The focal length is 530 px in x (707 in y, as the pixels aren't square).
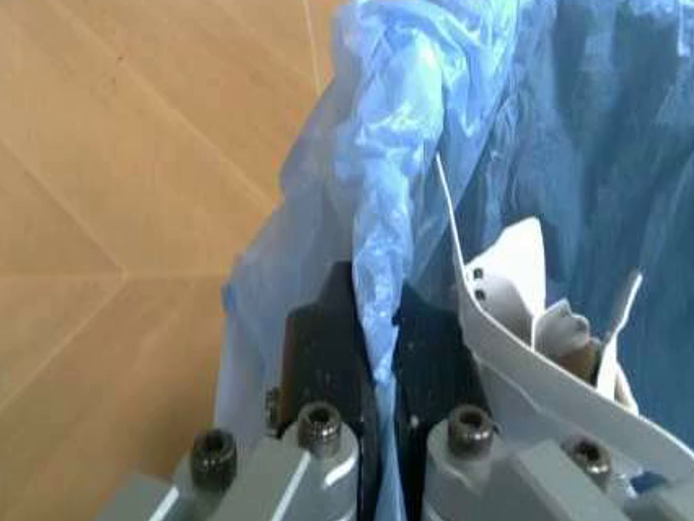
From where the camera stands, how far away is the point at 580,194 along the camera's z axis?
0.236 metres

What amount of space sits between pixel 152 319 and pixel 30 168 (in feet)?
0.601

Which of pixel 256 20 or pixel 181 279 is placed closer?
pixel 181 279

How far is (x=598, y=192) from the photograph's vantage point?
0.236 metres

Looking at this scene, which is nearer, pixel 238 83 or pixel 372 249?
pixel 372 249

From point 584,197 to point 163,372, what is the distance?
0.351m

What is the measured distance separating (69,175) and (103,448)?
0.224 m

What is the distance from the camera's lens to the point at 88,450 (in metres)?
0.409

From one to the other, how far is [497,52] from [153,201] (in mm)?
435

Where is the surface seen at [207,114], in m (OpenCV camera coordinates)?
(-0.156, -0.122, 0.590)

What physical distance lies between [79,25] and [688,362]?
0.644 metres

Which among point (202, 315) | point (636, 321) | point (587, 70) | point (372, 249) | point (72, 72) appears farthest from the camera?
point (72, 72)

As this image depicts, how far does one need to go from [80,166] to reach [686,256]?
0.514 meters

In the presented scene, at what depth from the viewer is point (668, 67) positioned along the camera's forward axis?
7.87 inches

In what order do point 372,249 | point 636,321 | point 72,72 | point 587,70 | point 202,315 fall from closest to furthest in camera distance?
point 372,249 < point 587,70 < point 636,321 < point 202,315 < point 72,72

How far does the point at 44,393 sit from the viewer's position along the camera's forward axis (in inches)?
16.56

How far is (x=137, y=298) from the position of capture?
18.70 inches

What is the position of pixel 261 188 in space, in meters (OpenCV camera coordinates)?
(-0.091, -0.057, 0.558)

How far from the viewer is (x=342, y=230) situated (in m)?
0.137

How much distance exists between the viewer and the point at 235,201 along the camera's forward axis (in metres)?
0.545

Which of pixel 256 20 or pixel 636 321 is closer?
pixel 636 321

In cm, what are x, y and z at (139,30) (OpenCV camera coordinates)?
(-24.9, -20.6, 62.9)

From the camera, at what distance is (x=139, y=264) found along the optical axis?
49.1cm
